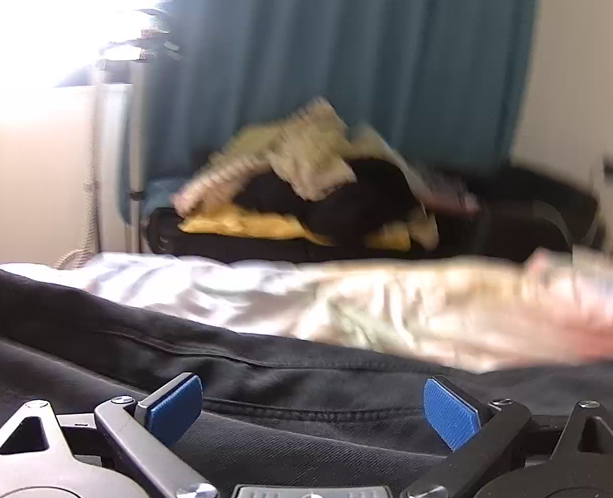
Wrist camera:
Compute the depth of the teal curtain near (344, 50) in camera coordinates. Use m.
1.34

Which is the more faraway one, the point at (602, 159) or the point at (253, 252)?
point at (602, 159)

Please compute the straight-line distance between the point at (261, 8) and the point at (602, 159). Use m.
1.40

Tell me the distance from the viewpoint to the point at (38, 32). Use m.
1.11

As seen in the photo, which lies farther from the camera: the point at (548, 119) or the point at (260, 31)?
point at (548, 119)

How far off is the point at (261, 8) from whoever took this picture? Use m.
1.19

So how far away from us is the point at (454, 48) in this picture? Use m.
1.43

